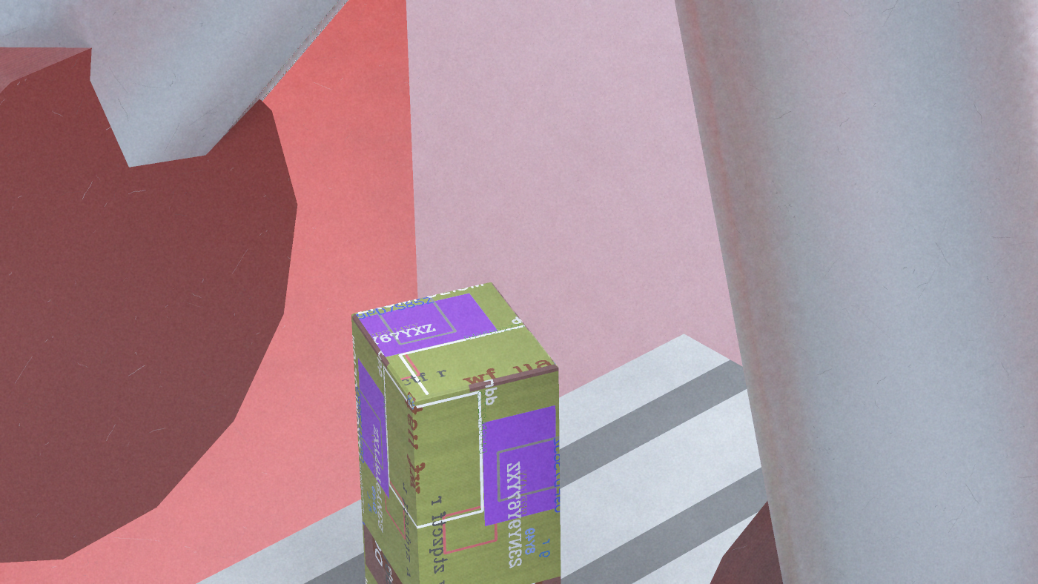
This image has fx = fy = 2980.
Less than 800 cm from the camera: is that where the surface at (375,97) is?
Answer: yes
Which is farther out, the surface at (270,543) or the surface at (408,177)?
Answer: the surface at (408,177)
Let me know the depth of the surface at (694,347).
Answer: 113 cm
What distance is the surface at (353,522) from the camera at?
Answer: 104 cm
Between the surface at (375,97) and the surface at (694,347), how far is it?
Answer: 195 cm
